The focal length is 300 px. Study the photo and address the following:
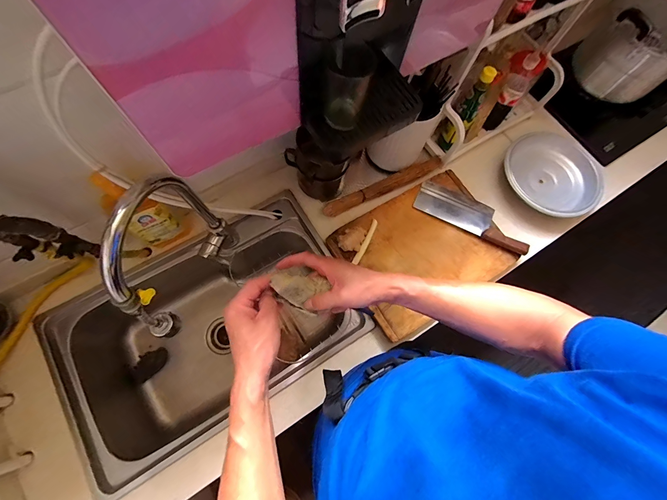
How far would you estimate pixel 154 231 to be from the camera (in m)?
0.661

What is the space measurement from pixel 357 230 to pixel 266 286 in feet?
1.275

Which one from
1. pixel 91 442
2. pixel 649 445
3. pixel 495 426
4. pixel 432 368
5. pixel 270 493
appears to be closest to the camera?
pixel 649 445

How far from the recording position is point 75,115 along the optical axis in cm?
40.5

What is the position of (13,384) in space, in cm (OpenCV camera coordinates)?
(-68.7, 29.0, 64.0)

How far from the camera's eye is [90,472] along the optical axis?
59.9 centimetres

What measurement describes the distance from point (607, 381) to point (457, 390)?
12.9 centimetres

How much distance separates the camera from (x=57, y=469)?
624 millimetres

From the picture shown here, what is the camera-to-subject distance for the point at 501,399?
282mm

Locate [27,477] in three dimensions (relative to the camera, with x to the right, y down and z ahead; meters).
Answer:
(-0.601, 0.447, 0.585)

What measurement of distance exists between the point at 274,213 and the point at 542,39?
87.1cm

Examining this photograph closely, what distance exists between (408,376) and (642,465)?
9.25 inches

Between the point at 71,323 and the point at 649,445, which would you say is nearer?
the point at 649,445

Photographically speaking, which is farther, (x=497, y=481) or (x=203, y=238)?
(x=203, y=238)

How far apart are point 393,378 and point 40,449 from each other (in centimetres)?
75.7

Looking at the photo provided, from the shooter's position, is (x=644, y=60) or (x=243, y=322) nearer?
(x=243, y=322)

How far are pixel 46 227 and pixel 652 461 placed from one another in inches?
29.30

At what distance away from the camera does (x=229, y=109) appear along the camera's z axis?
13.99 inches

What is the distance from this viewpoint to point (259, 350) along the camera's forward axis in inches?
14.23

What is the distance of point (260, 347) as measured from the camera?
1.192 ft

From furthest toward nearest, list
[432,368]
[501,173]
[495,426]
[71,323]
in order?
[501,173] → [71,323] → [432,368] → [495,426]

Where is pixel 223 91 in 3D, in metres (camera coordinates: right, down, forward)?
(-0.123, -0.177, 0.332)

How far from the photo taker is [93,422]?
646 mm
